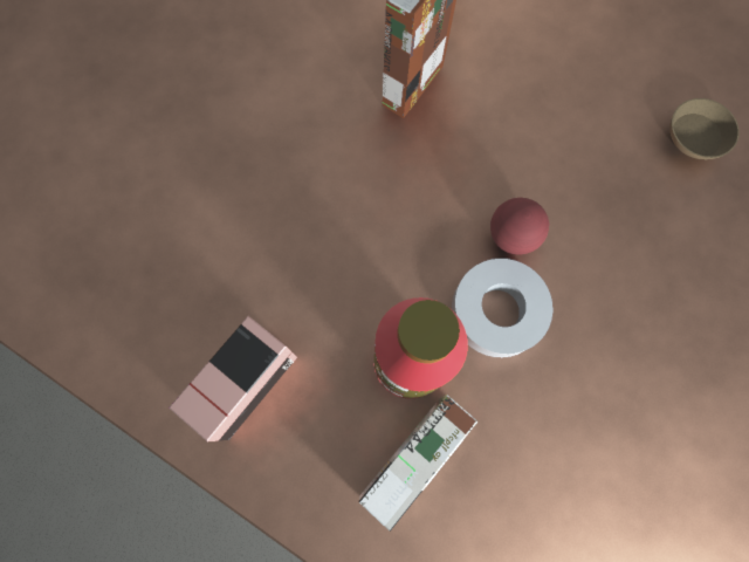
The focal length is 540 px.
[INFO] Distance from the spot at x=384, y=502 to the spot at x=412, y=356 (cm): 12.5
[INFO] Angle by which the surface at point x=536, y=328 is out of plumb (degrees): 90
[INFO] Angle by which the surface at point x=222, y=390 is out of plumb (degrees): 90
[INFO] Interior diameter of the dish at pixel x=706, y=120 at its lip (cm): 5.1
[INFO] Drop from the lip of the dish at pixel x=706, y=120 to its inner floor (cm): 1.2
